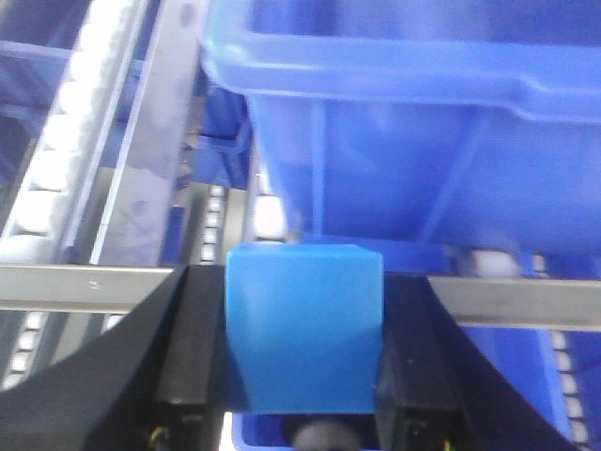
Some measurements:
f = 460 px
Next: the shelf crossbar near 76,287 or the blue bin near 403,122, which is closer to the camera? The blue bin
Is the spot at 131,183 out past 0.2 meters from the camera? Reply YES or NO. YES
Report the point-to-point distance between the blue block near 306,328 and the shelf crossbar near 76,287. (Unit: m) 0.251 meters
